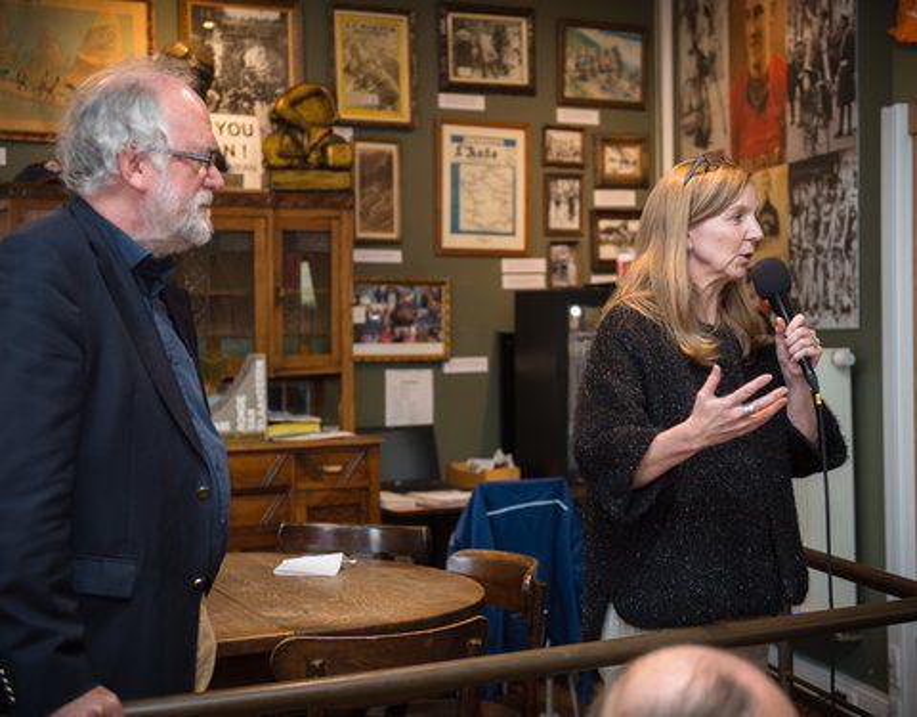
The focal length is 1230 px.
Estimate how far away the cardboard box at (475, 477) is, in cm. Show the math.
Edge pixels: (446, 474), (520, 474)
Actual size: about 33.2 cm
Size in the image = 520 - 446 = 74 px
Depth = focal length * actual size / size in the image = 1230 * 33.2 / 74 = 551.8 cm
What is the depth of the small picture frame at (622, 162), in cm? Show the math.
Edge pixels: (622, 135), (622, 187)
Actual size: about 26.1 cm
Size in the image = 187 - 135 = 52 px
Depth = focal length * actual size / size in the image = 1230 * 26.1 / 52 = 617.4 cm
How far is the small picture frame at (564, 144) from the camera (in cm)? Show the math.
Edge pixels: (542, 147), (586, 147)
Actual size: about 21.7 cm
Size in the image = 586 - 542 = 44 px
Depth = focal length * actual size / size in the image = 1230 * 21.7 / 44 = 606.6 cm
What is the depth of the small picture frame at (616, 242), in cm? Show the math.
Edge pixels: (614, 210), (614, 273)
Actual size: about 31.2 cm
Size in the image = 273 - 210 = 63 px
Depth = focal length * actual size / size in the image = 1230 * 31.2 / 63 = 609.1 cm
